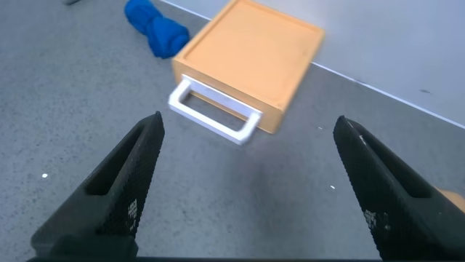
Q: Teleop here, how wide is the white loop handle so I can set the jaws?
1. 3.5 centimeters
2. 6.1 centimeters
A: 2. 6.1 centimeters
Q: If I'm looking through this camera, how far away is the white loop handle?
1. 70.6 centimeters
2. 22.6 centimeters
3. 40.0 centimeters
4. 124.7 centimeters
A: 3. 40.0 centimeters
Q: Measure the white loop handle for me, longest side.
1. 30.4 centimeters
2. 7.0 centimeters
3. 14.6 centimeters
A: 3. 14.6 centimeters
